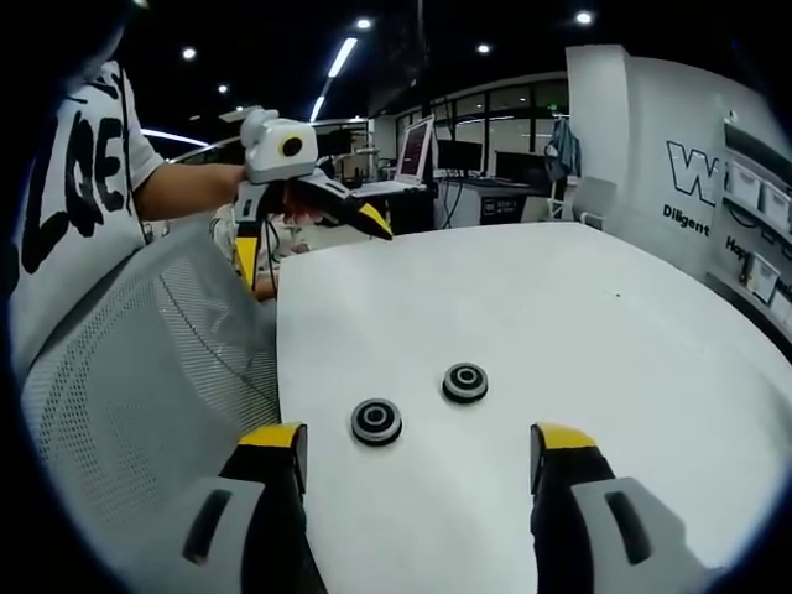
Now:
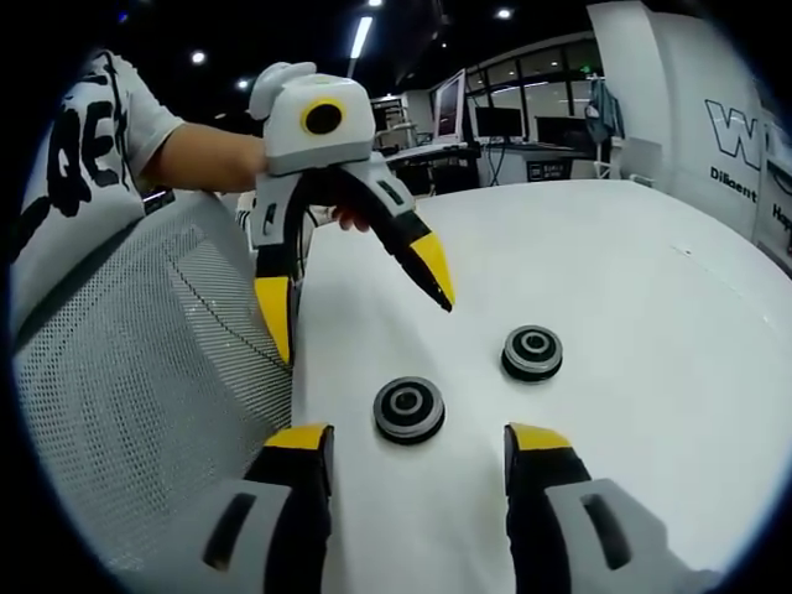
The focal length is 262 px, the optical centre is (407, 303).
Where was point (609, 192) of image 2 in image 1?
[554, 236]
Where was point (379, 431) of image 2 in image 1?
[354, 435]
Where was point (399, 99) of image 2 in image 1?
[366, 122]
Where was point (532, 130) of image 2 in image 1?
[491, 164]
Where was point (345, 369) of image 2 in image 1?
[323, 392]
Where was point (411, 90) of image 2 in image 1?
[380, 117]
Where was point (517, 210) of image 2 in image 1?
[465, 256]
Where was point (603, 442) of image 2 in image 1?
[519, 446]
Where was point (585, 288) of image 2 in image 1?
[514, 332]
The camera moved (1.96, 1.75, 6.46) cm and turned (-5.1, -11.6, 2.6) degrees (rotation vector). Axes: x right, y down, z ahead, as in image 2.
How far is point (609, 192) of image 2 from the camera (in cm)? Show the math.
Match in image 1: (554, 236)
Lens distortion: too large to triangulate
Depth by eye ≈ 51.8 cm
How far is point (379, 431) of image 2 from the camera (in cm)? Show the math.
Match in image 1: (354, 435)
Lens distortion: too large to triangulate
Depth by eye ≈ 15.1 cm
